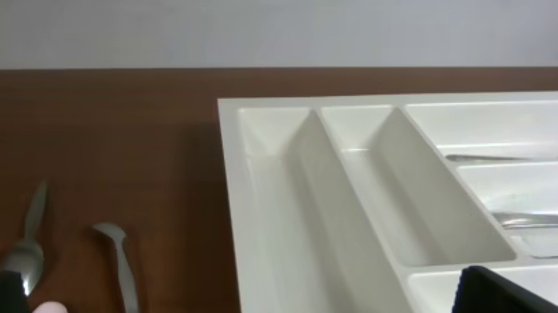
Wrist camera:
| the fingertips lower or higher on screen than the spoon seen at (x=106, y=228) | Lower |
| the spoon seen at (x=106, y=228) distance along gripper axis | 21cm |
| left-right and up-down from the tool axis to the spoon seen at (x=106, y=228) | Left by 11cm, down by 15cm |
